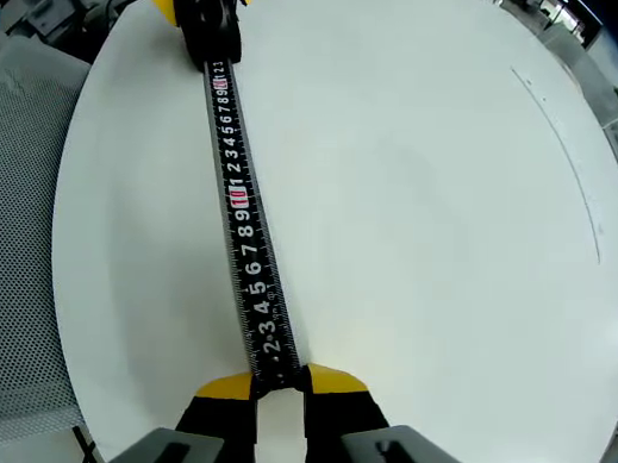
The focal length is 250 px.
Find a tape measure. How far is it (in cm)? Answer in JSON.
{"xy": [262, 311], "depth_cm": 11.9}
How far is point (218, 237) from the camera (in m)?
0.141
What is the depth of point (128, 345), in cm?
13.2
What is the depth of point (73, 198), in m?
0.154
